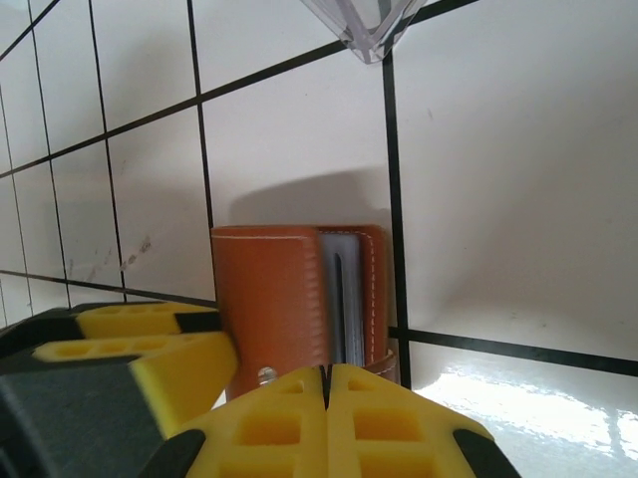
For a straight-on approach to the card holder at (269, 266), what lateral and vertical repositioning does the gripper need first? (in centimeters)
Left by 1.8 centimeters; up by 0.7 centimeters.
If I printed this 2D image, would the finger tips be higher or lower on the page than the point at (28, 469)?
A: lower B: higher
B
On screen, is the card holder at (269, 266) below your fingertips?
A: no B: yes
A
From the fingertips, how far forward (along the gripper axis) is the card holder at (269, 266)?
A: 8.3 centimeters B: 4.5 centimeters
B
